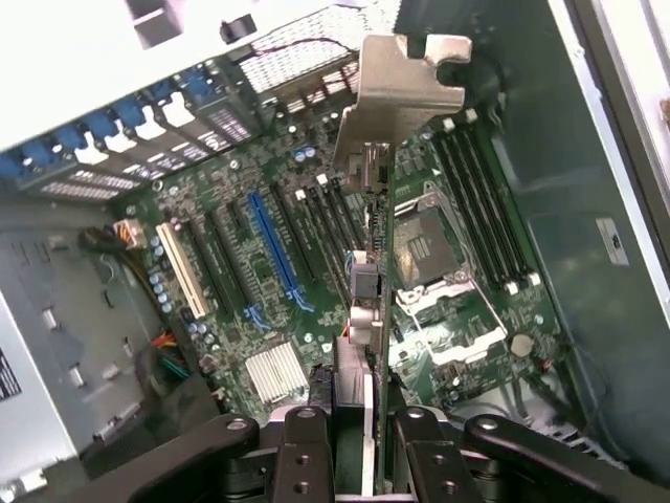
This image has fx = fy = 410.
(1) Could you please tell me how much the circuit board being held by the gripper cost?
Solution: Sorry, the photo can't show its price.
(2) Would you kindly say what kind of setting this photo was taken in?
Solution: Inside an open computer case.
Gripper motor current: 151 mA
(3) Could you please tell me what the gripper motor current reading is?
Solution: The gripper motor current reading is 151 mA.
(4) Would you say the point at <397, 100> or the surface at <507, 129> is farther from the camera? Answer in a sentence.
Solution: The more distant is the surface at <507, 129>.
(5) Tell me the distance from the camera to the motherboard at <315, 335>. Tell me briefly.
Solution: 36.6 centimeters or so.
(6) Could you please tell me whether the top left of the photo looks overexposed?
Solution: Yes, the top left corner is very bright and looks washed out to white.
